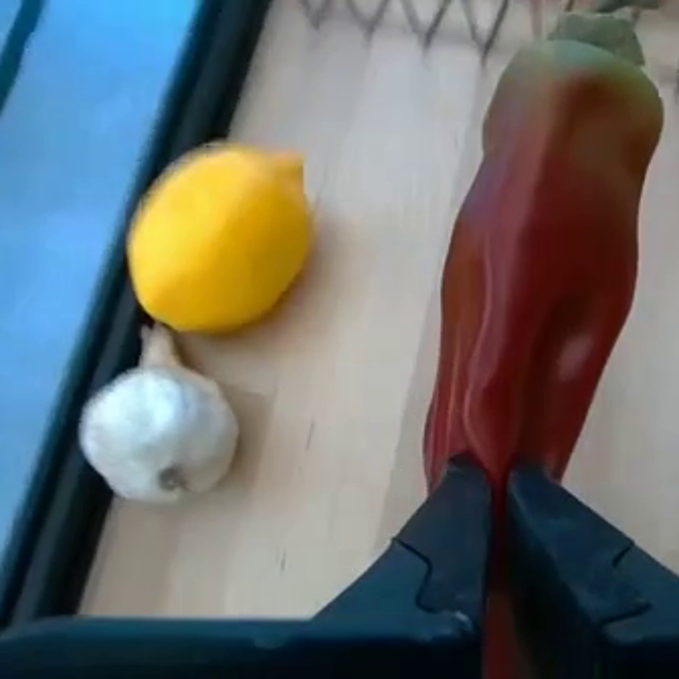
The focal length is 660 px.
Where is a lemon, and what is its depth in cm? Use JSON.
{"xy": [219, 239], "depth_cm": 20.5}
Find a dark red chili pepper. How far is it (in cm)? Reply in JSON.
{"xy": [542, 259], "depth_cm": 10.3}
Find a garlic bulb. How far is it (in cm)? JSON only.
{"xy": [160, 427], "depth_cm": 19.2}
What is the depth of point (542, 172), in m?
0.103
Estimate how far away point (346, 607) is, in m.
0.061
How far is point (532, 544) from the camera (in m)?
0.079
